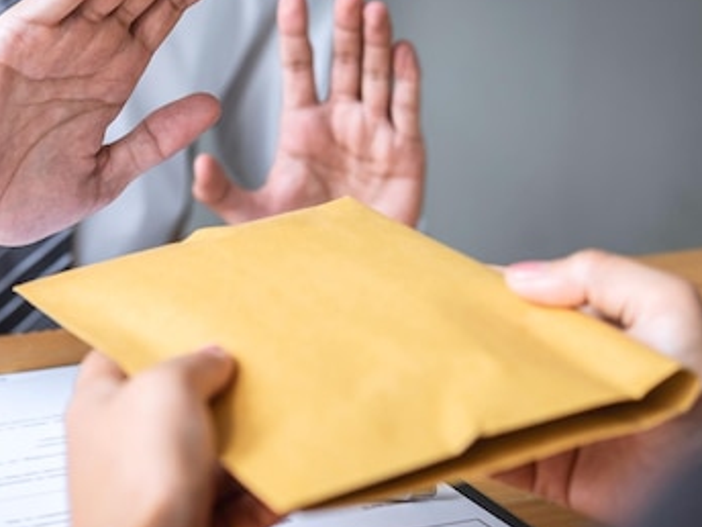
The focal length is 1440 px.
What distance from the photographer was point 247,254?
2.21 feet

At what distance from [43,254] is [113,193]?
329 millimetres

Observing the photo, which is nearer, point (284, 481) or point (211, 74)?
point (284, 481)

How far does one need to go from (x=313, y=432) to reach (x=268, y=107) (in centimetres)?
106

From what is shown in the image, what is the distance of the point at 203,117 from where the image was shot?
40.6 inches

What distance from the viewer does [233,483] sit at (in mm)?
668

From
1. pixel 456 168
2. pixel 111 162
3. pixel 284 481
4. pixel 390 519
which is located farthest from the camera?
pixel 456 168

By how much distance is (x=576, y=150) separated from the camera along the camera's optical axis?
103 inches

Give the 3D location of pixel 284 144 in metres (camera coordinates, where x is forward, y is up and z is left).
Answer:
(1.27, 0.11, 0.06)

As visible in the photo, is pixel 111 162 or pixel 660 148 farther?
pixel 660 148

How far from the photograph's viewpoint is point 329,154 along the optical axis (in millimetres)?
1275

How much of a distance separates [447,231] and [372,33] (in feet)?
4.29

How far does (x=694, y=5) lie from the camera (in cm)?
265

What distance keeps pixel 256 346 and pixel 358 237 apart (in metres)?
0.14

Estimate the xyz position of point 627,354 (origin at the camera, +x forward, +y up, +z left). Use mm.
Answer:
(584, -36, -110)

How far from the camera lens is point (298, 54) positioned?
1.25m

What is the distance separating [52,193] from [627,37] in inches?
69.9

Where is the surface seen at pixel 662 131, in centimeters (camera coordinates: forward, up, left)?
(268, 24, -57)

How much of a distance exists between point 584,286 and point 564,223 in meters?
2.01

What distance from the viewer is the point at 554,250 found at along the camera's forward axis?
2.63 meters

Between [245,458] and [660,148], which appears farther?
[660,148]

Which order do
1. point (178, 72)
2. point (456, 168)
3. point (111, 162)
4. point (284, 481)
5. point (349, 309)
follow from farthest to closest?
point (456, 168) > point (178, 72) > point (111, 162) > point (349, 309) > point (284, 481)

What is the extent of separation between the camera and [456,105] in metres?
2.46
